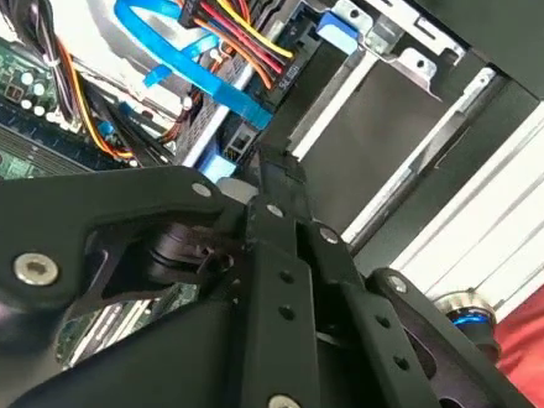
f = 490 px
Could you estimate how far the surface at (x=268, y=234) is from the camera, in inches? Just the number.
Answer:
4.5
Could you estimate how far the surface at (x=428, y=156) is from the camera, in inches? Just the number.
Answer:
8.6
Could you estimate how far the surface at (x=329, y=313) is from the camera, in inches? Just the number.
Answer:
4.2
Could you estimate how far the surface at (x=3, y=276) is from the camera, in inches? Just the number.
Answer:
2.5
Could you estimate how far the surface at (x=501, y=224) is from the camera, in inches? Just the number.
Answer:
17.9
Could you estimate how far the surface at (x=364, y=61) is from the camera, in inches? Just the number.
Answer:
8.2
